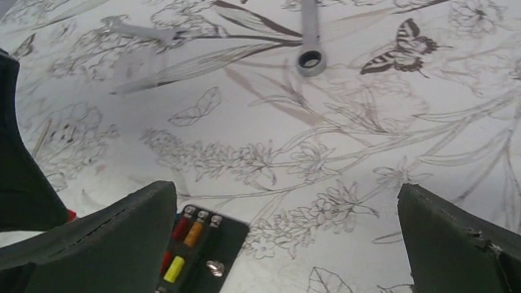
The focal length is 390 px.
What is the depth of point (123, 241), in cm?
10.2
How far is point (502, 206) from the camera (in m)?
0.286
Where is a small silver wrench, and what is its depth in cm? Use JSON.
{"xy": [312, 62], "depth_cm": 42.3}
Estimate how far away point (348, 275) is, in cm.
28.9
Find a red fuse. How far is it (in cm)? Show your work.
Position in the image: (180, 232)
Opposite edges: (175, 239), (188, 218)
Size in the image = sqrt((188 - 175)^2 + (239 - 218)^2) = 25 px
True size: about 2.0 cm
Distance from the camera = focal length * true size / size in the image = 390 * 2.0 / 25 = 31.2 cm
